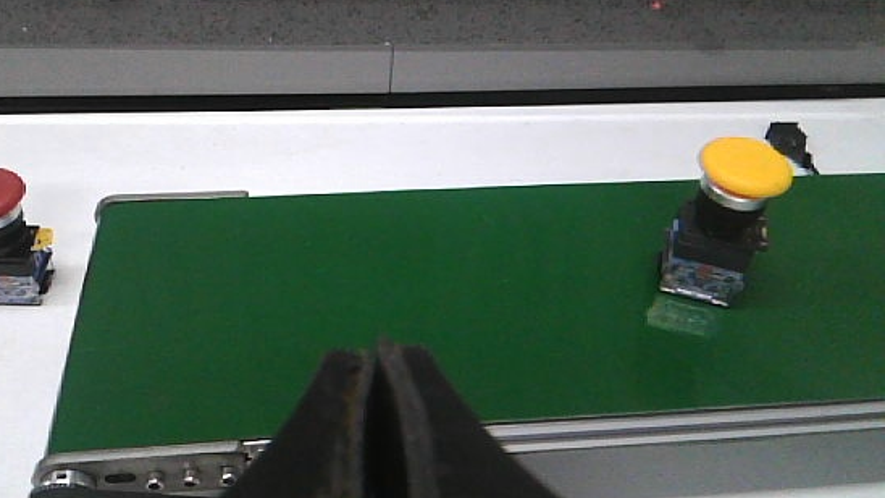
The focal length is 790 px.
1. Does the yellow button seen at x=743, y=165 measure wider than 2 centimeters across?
Yes
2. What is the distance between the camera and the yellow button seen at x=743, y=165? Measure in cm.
About 35.3 centimeters
